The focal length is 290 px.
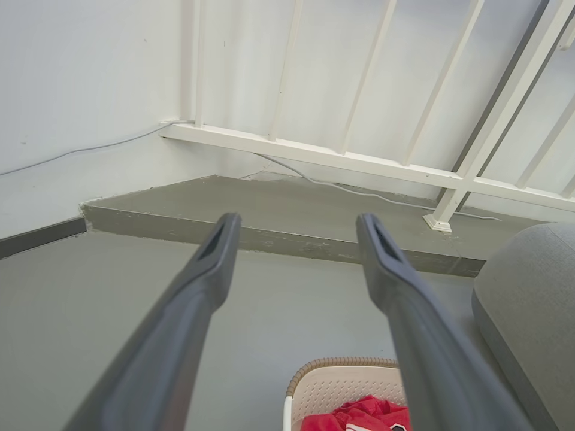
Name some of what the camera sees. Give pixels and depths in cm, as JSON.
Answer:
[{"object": "laundry basket", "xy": [336, 384], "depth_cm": 45.0}]

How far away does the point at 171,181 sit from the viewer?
81.9 cm

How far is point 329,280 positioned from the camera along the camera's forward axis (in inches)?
29.56

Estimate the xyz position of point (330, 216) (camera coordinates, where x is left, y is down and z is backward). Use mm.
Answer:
(-124, 4, -855)

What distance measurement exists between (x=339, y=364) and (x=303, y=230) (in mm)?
392

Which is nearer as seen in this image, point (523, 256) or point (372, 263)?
point (372, 263)

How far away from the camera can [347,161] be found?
78.0 cm

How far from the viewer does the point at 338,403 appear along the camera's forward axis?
478mm

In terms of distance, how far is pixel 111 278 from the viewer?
2.036 ft

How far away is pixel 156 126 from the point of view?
0.69m

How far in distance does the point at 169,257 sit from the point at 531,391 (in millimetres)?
766

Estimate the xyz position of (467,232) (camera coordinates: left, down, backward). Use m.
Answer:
(-0.584, 0.056, -0.954)

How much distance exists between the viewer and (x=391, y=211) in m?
0.96

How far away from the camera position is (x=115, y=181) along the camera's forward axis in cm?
69.8

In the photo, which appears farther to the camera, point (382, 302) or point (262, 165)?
point (262, 165)

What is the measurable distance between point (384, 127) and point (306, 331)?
26.44 inches

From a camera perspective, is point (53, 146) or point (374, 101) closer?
point (53, 146)

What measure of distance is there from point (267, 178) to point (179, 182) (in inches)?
10.94
